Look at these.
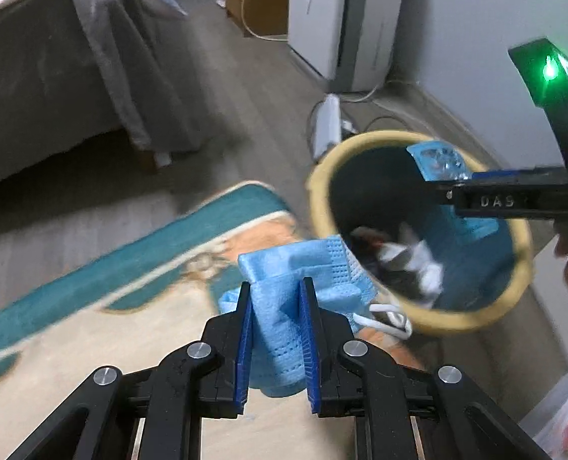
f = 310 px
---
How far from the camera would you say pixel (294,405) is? ~0.207m.
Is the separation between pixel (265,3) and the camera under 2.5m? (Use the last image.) Yep.
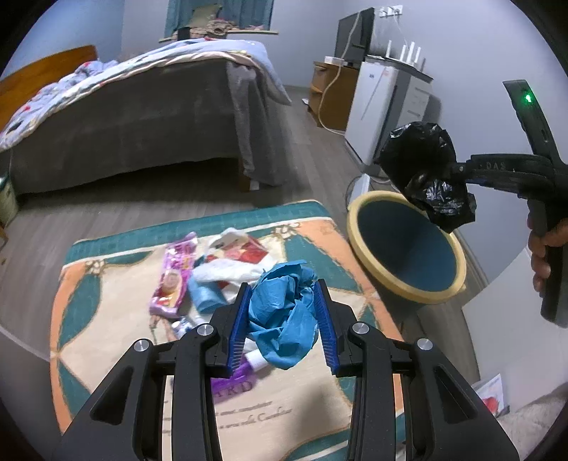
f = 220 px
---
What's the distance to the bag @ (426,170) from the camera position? ~0.200m.
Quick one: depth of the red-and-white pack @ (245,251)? ~0.283m.
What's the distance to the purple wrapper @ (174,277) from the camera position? ~0.258m.
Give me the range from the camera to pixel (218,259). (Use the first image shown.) ~0.273m.
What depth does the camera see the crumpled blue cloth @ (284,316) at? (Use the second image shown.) ~0.098m.
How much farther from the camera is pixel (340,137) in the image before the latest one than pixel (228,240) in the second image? 0.410m.
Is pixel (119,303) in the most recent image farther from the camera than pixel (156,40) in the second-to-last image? Nope.
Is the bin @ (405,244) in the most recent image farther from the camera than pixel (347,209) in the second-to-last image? Yep.
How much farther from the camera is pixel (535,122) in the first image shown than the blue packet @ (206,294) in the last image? 0.296m.
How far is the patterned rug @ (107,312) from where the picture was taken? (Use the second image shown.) ~0.217m.
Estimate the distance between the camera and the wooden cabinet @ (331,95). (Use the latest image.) ~1.265m.
